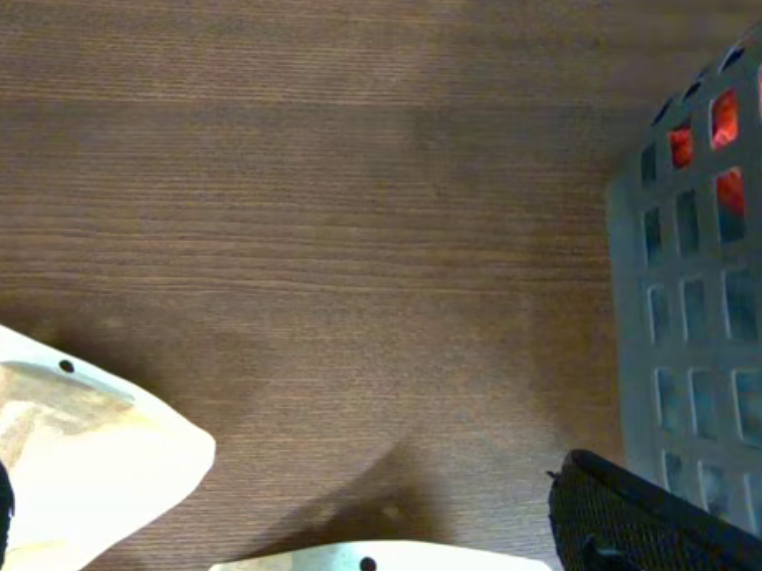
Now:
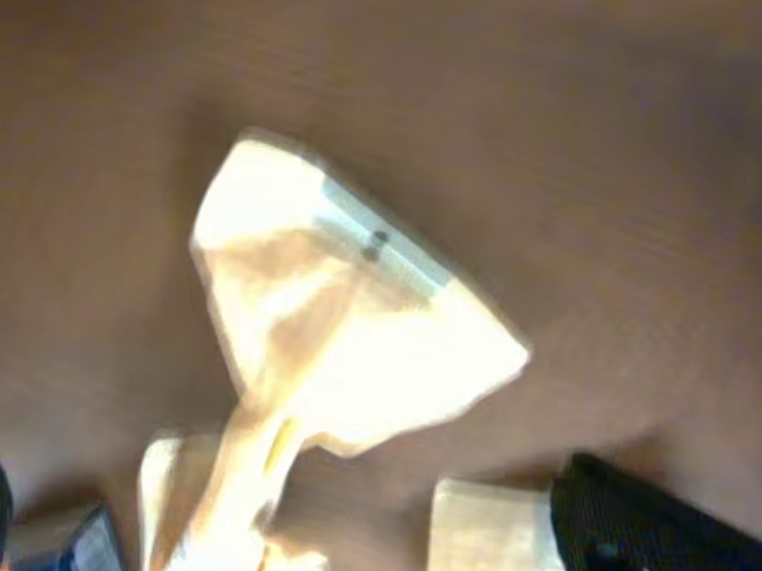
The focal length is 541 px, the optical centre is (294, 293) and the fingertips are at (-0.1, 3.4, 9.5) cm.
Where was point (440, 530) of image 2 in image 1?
out of view
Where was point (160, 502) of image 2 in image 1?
out of view
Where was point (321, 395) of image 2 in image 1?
[39, 518]
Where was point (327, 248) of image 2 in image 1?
[12, 390]
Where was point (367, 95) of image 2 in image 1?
[43, 233]
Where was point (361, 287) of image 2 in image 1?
[43, 421]
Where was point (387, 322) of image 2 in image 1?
[80, 442]
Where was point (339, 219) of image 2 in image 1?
[23, 359]
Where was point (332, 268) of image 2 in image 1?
[17, 408]
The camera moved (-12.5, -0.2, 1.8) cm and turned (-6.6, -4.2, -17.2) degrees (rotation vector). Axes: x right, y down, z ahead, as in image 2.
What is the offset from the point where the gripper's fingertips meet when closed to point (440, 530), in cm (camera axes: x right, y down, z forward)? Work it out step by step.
In image 1: out of view, so can't triangulate
Estimated depth ≈ 24.7 cm
Right of the camera = (x - centre x) × depth / focal length = (440 - 294) × 24.7 / 541 = 6.7 cm
Down from the camera = (y - centre y) × depth / focal length = (530 - 293) × 24.7 / 541 = 10.8 cm
From the fingertips = (right, down, depth) - fingertips = (6.7, 10.8, 24.7) - (-0.1, 3.4, 9.5) = (6.8, 7.4, 15.2) cm
Between the fingers? no
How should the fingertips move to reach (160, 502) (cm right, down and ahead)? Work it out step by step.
In image 1: out of view, so can't triangulate
Estimated depth ≈ 20.6 cm
Right of the camera = (x - centre x) × depth / focal length = (160 - 294) × 20.6 / 541 = -5.1 cm
Down from the camera = (y - centre y) × depth / focal length = (502 - 293) × 20.6 / 541 = 8.0 cm
From the fingertips = (right, down, depth) - fingertips = (-5.1, 8.0, 20.6) - (-0.1, 3.4, 9.5) = (-5.0, 4.6, 11.1) cm
Between the fingers? no
